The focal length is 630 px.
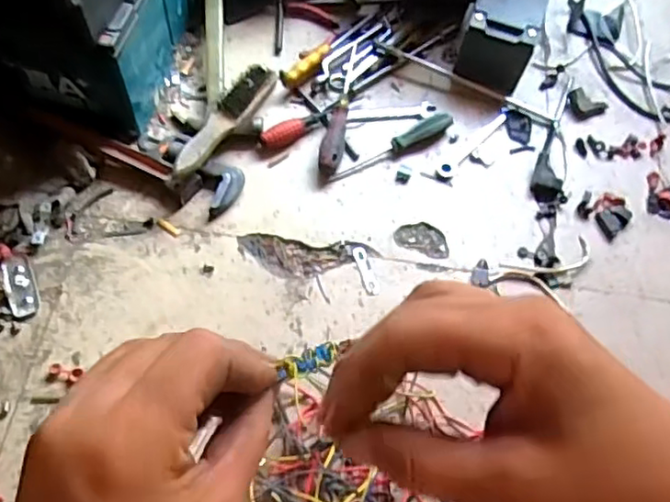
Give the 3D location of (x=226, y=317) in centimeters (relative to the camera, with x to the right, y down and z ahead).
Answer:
(-12.8, 7.8, 73.8)

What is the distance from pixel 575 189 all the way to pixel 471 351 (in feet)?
2.39

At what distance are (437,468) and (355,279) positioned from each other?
577mm

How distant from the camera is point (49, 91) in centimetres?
79.9

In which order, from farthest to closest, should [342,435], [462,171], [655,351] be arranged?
[462,171] → [655,351] → [342,435]

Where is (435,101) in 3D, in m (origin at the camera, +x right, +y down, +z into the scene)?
(0.146, -0.218, 0.914)

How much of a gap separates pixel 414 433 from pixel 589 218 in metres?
0.71

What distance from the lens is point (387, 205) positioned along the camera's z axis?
832 millimetres

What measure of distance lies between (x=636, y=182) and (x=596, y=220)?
0.10 metres

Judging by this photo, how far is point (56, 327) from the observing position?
2.373 ft

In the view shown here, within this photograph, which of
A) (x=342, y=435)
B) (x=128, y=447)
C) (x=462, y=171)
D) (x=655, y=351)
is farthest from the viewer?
(x=462, y=171)

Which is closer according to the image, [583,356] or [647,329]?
[583,356]

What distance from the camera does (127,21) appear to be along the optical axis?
2.417 ft

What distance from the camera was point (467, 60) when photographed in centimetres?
90.6

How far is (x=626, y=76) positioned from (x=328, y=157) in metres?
0.49

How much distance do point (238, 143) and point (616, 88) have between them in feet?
1.88

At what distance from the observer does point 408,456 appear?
20.6 cm

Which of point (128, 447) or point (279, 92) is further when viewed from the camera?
point (279, 92)

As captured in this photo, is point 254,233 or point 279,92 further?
point 279,92

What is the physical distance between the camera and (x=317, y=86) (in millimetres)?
900

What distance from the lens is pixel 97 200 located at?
0.80 metres

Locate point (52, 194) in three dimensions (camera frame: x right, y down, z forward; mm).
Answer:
(-355, -72, 786)

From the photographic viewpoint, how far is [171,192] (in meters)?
0.80
